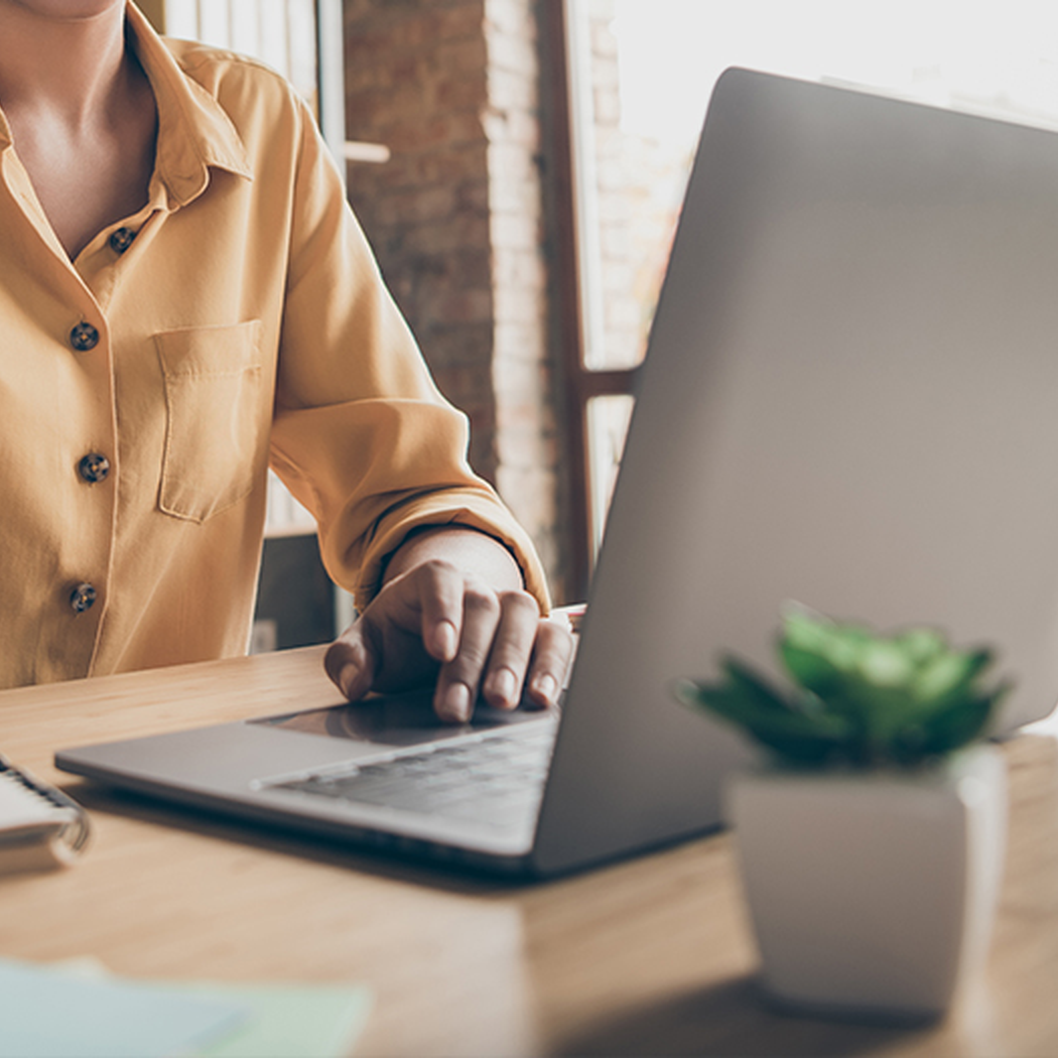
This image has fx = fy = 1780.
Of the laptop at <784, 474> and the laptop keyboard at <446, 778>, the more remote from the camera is the laptop keyboard.
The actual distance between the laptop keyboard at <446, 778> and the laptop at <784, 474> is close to 18.2cm.
